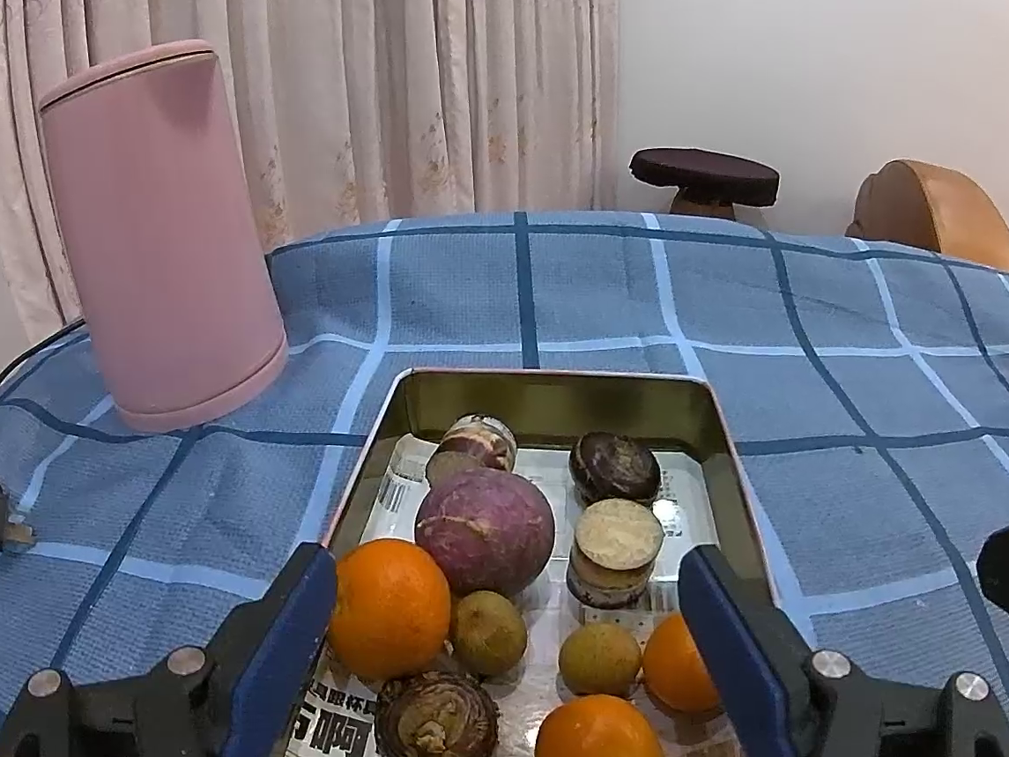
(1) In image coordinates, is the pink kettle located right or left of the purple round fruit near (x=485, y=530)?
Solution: left
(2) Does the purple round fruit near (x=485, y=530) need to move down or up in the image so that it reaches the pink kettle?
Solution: up
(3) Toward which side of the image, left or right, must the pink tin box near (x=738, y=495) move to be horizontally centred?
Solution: left
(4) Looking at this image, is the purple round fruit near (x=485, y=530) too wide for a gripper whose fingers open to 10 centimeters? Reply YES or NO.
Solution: NO
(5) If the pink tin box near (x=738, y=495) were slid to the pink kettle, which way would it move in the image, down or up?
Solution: up
